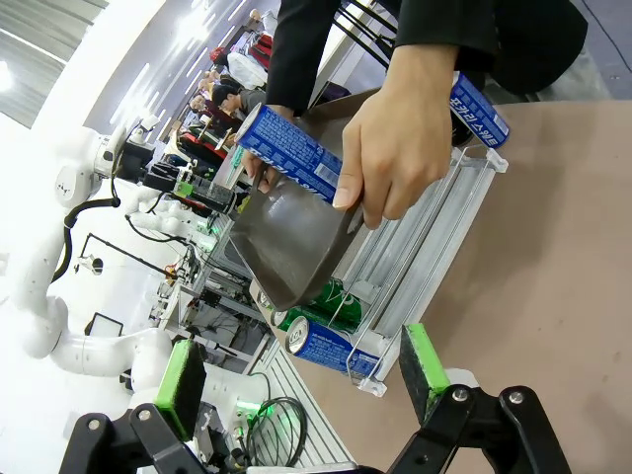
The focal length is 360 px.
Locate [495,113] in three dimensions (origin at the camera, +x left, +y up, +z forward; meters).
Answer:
(-0.263, 0.195, 0.461)

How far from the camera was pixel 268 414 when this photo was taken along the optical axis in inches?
35.98

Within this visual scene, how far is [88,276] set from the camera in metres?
2.656

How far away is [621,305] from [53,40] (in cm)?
479.9

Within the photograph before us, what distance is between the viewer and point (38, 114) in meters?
2.959

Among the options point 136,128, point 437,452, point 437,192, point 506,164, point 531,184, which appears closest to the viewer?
point 437,452

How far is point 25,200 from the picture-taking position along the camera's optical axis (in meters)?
3.041

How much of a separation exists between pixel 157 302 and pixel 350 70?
338.2 centimetres

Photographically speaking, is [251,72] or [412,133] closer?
[412,133]

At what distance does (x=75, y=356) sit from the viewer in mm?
730

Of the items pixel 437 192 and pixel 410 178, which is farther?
pixel 437 192

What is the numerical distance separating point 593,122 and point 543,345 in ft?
0.957

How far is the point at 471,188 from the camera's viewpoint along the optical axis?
1.628ft

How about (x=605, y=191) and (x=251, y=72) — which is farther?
(x=251, y=72)

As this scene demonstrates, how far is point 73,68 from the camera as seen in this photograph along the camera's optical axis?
301.6 cm

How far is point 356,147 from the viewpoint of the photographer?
30.0 cm

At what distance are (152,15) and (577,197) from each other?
14.784 ft

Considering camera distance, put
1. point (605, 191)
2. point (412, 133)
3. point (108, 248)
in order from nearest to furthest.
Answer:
1. point (412, 133)
2. point (605, 191)
3. point (108, 248)

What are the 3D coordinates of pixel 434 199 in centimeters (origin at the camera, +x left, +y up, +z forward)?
(-18.9, 7.3, 55.2)

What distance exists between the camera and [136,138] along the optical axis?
661mm

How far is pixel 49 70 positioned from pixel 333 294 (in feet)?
14.302

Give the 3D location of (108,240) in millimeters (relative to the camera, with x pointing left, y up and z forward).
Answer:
(1800, 43, 2749)

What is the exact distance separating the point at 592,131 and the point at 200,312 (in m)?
3.150
